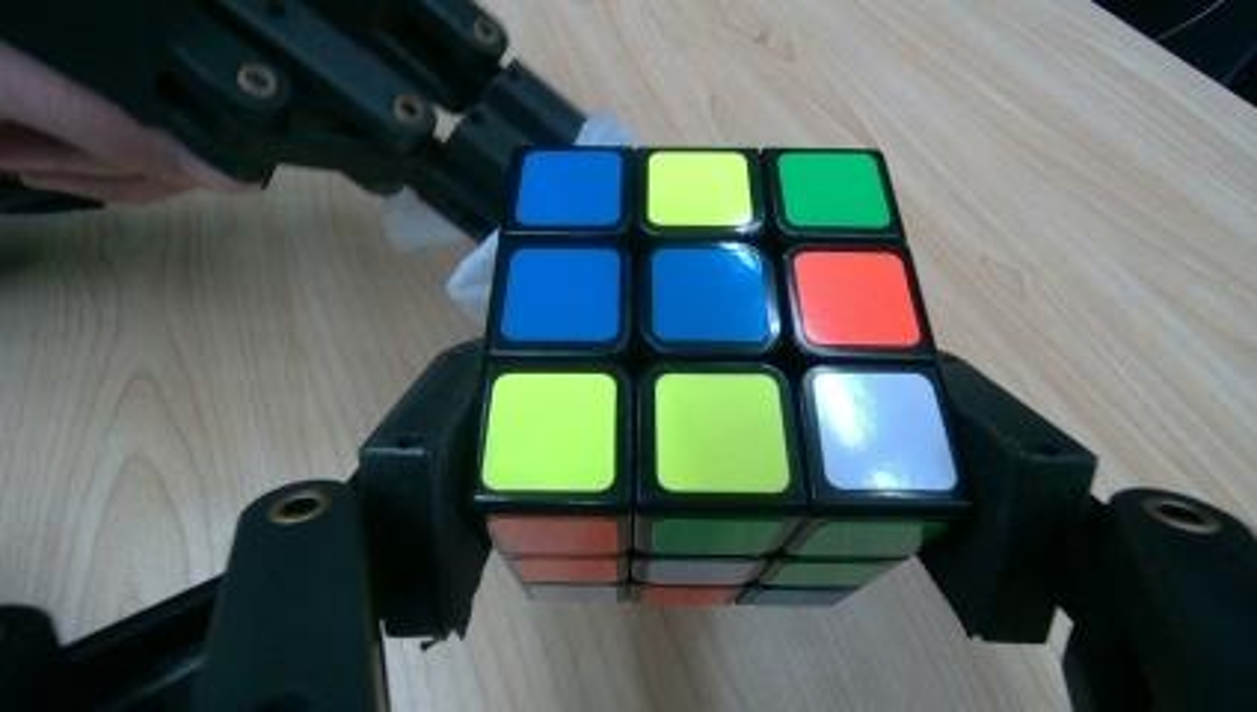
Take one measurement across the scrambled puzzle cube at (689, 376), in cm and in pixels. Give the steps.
Real size ~ 4.8 cm
Endpoints: (487, 376), (938, 376)
Size in the image = 938 - 487 = 451 px
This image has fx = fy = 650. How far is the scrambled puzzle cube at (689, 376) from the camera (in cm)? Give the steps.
Depth = focal length * real size / size in the image = 650 * 4.8 / 451 = 6.9 cm
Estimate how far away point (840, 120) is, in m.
0.281
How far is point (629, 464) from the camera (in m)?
0.064
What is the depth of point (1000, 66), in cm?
31.5
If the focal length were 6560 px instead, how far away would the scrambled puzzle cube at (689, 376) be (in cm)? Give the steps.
Depth = focal length * real size / size in the image = 6560 * 4.8 / 451 = 69.8 cm
